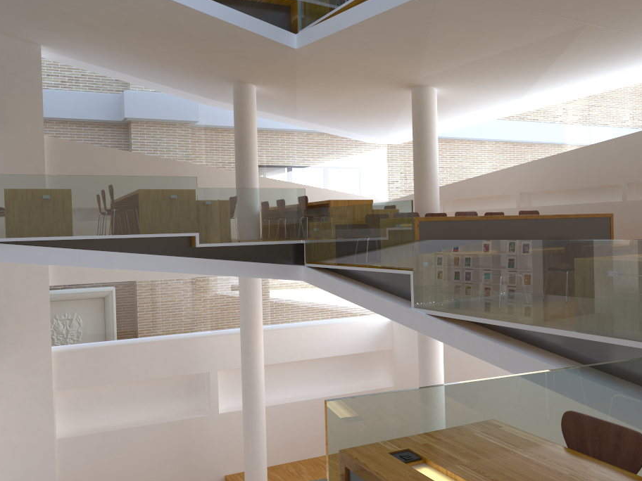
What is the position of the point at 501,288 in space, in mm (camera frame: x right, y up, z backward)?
(1701, -454, -5854)

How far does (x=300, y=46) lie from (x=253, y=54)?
1.08 m

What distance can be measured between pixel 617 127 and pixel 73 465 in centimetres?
1134

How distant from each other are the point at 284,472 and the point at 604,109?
31.2 feet

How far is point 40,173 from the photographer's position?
11694 millimetres

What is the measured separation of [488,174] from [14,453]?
10193 mm

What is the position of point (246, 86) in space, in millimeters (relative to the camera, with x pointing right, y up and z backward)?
(-1384, 2842, -11552)

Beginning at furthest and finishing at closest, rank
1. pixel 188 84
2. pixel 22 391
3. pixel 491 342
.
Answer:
1. pixel 188 84
2. pixel 22 391
3. pixel 491 342

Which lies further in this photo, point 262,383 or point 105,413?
point 105,413

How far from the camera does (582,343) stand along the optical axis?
212 inches

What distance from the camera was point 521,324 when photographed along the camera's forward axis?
18.5ft

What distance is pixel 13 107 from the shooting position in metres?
11.5

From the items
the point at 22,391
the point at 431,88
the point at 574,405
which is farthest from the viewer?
the point at 22,391

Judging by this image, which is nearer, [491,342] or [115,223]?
[491,342]

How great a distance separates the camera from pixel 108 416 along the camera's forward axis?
12741mm

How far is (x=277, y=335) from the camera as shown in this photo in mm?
13833

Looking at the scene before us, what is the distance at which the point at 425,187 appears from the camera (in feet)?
34.4

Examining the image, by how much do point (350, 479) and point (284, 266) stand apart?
22.4ft

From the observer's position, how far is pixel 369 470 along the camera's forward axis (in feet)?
7.19

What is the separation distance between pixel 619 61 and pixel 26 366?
11109 mm

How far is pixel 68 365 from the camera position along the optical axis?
12.0 m

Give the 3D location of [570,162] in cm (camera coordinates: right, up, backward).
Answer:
(400, 126, -995)

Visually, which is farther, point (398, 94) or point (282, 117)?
point (282, 117)
